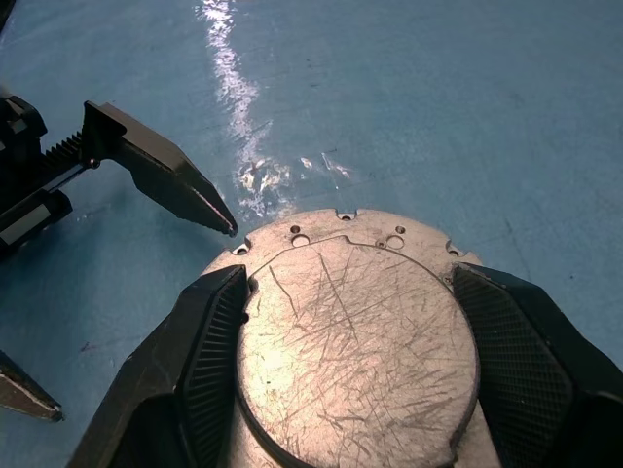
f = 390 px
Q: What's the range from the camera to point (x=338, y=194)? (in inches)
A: 7 inches
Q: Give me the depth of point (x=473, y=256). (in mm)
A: 109 millimeters
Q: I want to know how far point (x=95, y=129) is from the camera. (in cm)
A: 15 centimeters
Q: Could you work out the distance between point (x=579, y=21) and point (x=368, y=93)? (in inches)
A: 6 inches
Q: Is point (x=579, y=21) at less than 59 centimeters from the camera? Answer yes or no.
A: Yes
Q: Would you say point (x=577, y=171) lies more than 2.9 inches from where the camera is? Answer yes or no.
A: Yes
